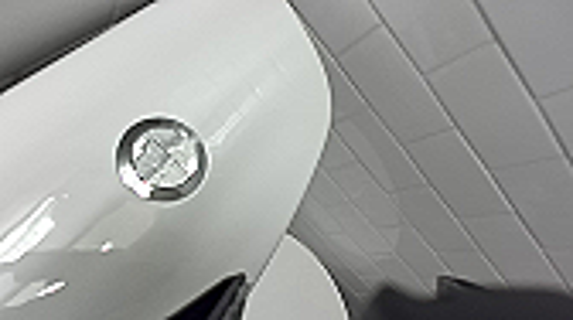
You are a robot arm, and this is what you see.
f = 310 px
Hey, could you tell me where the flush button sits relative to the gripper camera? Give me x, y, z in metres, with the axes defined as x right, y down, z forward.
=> (-0.081, -0.007, 0.205)
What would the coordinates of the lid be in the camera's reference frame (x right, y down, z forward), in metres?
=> (0.029, 0.265, 0.700)
